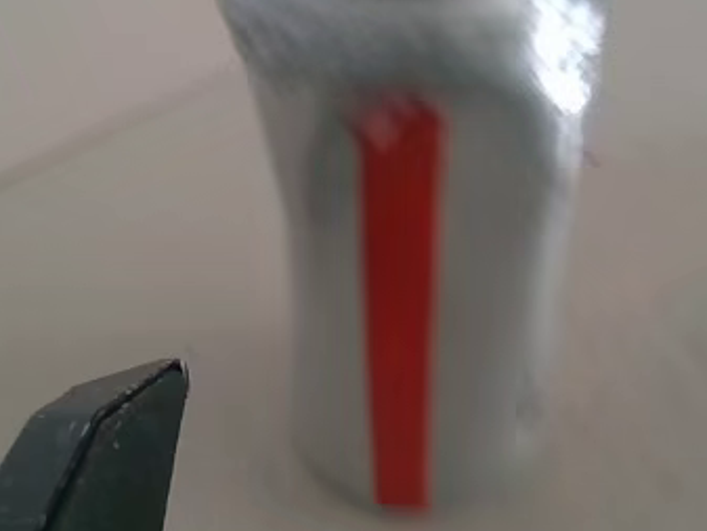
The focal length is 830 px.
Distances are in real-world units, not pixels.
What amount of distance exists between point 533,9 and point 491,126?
0.051 ft

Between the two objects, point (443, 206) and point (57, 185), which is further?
point (57, 185)

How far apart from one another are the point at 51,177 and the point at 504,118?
6.92 inches

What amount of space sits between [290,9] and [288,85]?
0.033 ft

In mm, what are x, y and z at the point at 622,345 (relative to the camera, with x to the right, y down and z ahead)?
(61, 18, 185)

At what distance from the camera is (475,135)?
10.8cm

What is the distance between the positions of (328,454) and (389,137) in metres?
0.07

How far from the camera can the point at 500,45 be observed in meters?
0.10

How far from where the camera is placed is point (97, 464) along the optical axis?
0.239 feet

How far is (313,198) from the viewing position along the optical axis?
120mm

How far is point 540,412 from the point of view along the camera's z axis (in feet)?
0.56

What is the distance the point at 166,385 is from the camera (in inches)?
3.78

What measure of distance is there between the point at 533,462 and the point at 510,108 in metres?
0.08

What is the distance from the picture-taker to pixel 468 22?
9.7cm

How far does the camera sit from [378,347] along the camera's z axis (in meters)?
0.13

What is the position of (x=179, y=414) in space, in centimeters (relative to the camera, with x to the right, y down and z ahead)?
(-2.1, 1.8, 10.0)

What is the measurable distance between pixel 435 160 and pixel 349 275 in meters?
0.03

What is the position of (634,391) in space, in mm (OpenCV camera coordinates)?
(61, 27, 175)

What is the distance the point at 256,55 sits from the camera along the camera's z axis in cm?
11.0
